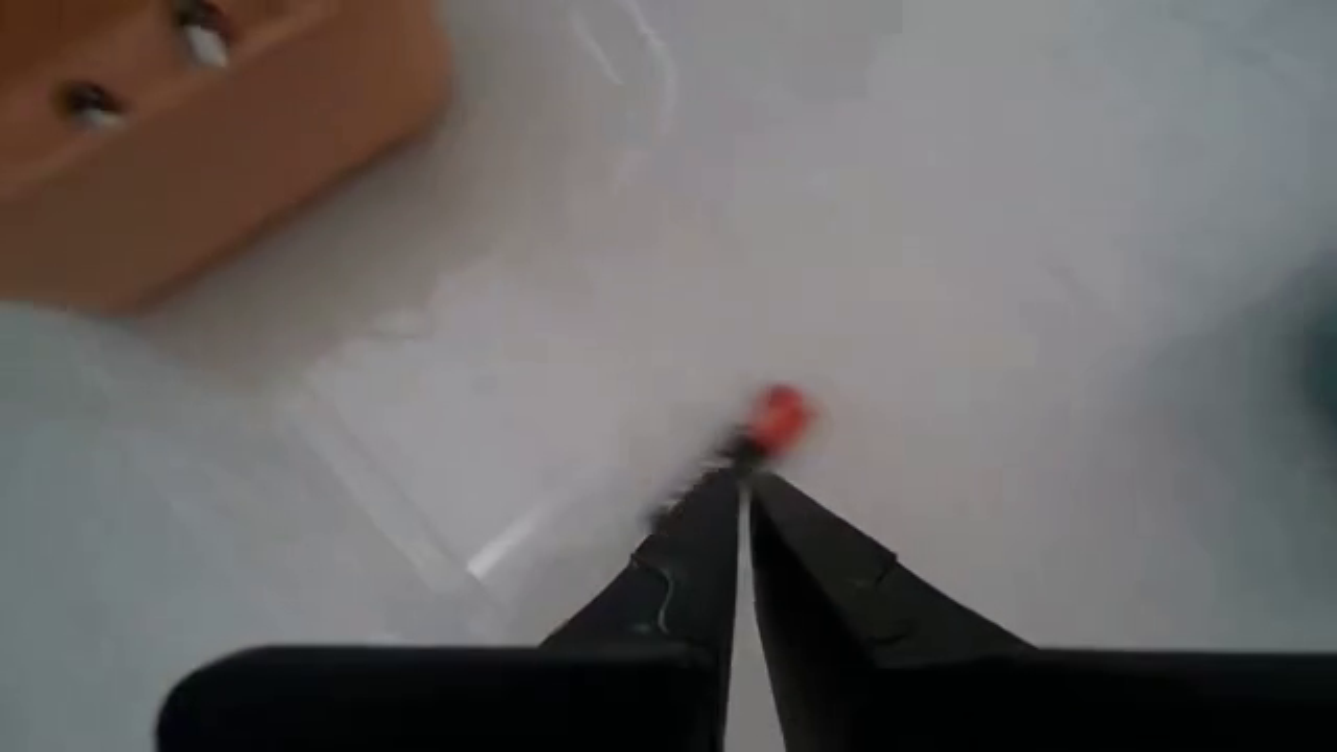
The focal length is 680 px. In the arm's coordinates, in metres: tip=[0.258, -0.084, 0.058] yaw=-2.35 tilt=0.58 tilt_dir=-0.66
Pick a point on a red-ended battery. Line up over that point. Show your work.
Red-ended battery: at (763, 427)
Spot straight below the gripper: (736, 507)
Error right in the picture ≈ 0.007 m
Error up in the picture ≈ 0.020 m
Picture right, in the arm's axes = (cos(yaw), sin(yaw)) = (cos(-2.35), sin(-2.35)) = (-0.703, -0.711)
Picture up, in the arm's axes = (-sin(yaw), cos(yaw)) = (0.711, -0.703)
Move = error right * picture right + error up * picture up = 0.007 * (-0.703, -0.711) + 0.020 * (0.711, -0.703) = (0.009, -0.019) m
Target = tip + move = (0.258, -0.084) + (0.009, -0.019) = (0.267, -0.103) m
Length of the move = sqrt(0.009^2 + (-0.019)^2) = 0.021 m
Already lined up (within 0.02 m)? 0.021 >= 0.02, so no
